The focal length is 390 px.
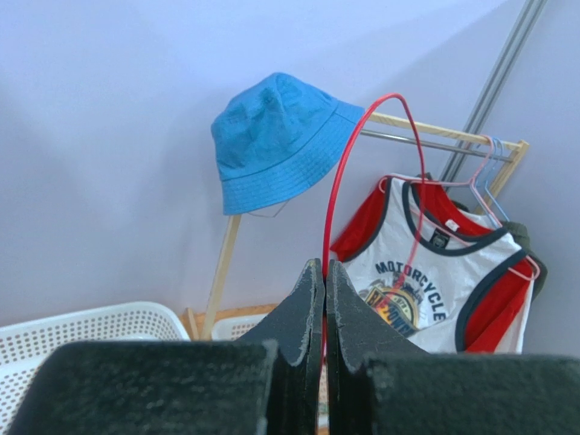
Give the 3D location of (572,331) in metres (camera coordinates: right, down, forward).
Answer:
(0.570, 0.230, 0.732)

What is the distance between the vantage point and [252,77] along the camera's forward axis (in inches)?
27.39

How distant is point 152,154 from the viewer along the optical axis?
70.6cm

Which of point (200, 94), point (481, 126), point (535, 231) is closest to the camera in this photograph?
point (200, 94)

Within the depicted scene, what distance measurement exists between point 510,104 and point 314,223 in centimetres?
51.9

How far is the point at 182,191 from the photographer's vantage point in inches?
30.17

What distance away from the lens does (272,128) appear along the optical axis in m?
0.55

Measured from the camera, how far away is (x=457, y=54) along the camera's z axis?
819mm

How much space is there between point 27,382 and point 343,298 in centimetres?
82.8

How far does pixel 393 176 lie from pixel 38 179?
69.2 centimetres

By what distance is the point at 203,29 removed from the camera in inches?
24.81

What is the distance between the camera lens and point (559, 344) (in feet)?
2.48

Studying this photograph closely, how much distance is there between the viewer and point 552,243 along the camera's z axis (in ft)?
2.49

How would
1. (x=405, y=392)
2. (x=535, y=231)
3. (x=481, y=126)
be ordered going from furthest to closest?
(x=481, y=126)
(x=535, y=231)
(x=405, y=392)

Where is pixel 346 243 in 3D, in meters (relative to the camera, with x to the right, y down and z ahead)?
(0.147, 0.066, 0.999)

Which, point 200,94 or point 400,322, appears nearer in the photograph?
point 200,94

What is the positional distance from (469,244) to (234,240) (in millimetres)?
480

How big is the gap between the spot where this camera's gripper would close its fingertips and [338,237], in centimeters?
87.2

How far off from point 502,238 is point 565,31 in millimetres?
429

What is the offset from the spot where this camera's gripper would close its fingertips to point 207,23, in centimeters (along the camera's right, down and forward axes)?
(-14.1, -32.3, 48.0)

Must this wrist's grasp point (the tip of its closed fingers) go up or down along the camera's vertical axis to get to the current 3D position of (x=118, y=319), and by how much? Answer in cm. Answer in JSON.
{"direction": "down", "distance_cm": 18.7}

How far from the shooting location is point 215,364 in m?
0.03

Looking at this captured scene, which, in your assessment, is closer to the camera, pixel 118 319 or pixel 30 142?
pixel 30 142

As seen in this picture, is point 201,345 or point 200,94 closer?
point 201,345

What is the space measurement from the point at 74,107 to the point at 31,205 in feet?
0.60

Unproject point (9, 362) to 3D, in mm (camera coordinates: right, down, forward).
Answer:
(-494, 256, 736)

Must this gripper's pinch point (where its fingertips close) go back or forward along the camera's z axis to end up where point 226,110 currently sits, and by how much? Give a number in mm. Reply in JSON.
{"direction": "forward", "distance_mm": 410}
